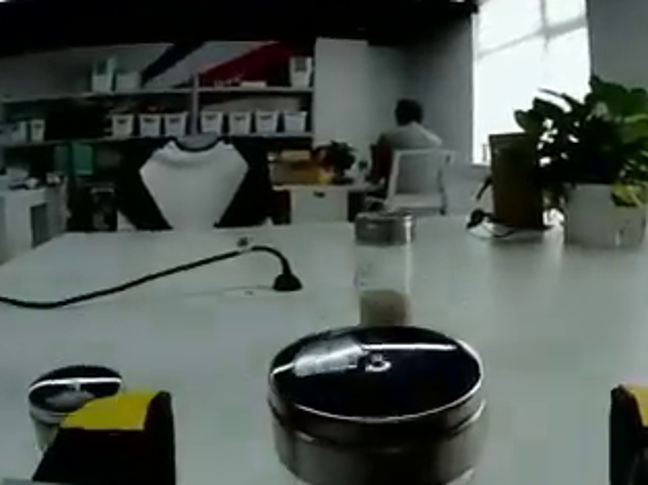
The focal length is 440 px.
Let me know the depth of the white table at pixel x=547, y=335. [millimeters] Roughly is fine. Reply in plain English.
The camera is 387 millimetres from the white table at pixel x=547, y=335.
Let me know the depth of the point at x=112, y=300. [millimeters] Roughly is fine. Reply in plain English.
The camera is 530 millimetres from the point at x=112, y=300.
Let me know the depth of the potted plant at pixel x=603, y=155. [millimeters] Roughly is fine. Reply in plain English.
The camera is 728 millimetres from the potted plant at pixel x=603, y=155.
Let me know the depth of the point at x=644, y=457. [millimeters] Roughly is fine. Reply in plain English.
The camera is 61 millimetres from the point at x=644, y=457.
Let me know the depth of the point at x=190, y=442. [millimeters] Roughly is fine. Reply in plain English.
The camera is 251 millimetres from the point at x=190, y=442.
